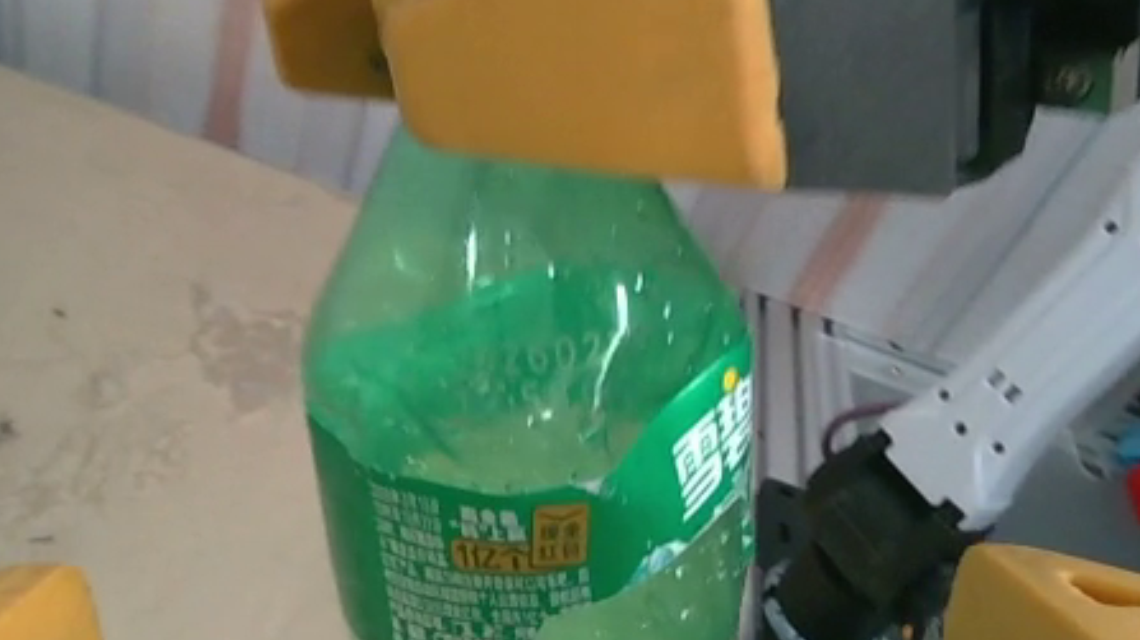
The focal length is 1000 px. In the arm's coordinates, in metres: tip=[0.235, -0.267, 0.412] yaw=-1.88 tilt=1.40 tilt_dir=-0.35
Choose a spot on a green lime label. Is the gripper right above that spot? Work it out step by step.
Green lime label: at (450, 577)
Spot straight below the gripper: below the image
Error right in the image ≈ -0.002 m
Error up in the image ≈ 0.018 m
Image right, in the arm's axes = (cos(yaw), sin(yaw)) = (cos(-1.88), sin(-1.88)) = (-0.304, -0.953)
Image up, in the arm's axes = (-sin(yaw), cos(yaw)) = (0.953, -0.304)
Move = error right · image right + error up · image up = -0.002 · (-0.304, -0.953) + 0.018 · (0.953, -0.304) = (0.018, -0.004) m
Target = tip + move = (0.235, -0.267) + (0.018, -0.004) = (0.253, -0.271) m
Distance to move = √(0.018² + (-0.004)²) = 0.018 m
Lined up (within 0.02 m)? 0.018 < 0.02, so yes
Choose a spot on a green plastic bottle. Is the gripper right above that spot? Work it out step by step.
Green plastic bottle: at (529, 355)
Spot straight below the gripper: below the image
Error right in the image ≈ 0.001 m
Error up in the image ≈ 0.034 m
Image right, in the arm's axes = (cos(yaw), sin(yaw)) = (cos(-1.88), sin(-1.88)) = (-0.304, -0.953)
Image up, in the arm's axes = (-sin(yaw), cos(yaw)) = (0.953, -0.304)
Move = error right · image right + error up · image up = 0.001 · (-0.304, -0.953) + 0.034 · (0.953, -0.304) = (0.032, -0.011) m
Target = tip + move = (0.235, -0.267) + (0.032, -0.011) = (0.267, -0.278) m
Distance to move = √(0.032² + (-0.011)²) = 0.034 m
Lined up (within 0.02 m)? 0.034 ≥ 0.02, so no
